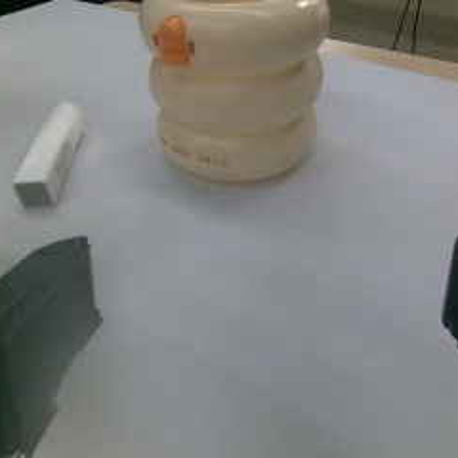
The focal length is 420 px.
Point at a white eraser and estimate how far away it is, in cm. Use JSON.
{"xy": [46, 166], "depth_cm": 23.6}
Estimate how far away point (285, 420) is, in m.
0.15
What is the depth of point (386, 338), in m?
0.17
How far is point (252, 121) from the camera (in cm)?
21.8
